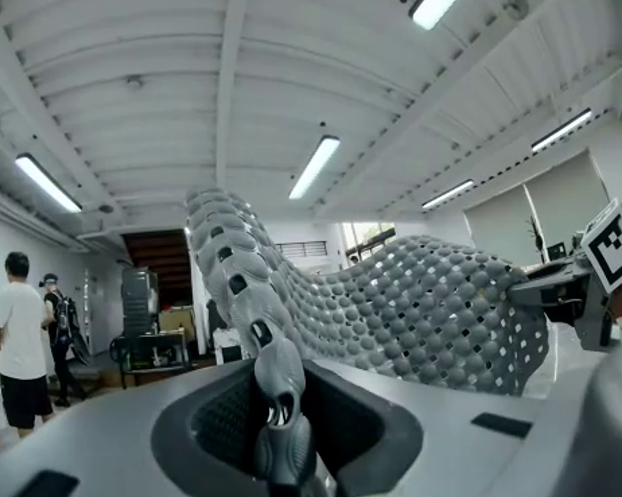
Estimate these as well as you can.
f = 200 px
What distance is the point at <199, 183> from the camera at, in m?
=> 2.443m
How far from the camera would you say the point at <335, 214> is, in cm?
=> 422.5cm
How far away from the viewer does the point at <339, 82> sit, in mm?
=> 1501mm
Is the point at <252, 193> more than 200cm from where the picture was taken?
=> yes
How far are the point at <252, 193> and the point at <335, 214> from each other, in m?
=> 1.866m
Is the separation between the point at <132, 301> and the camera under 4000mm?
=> yes
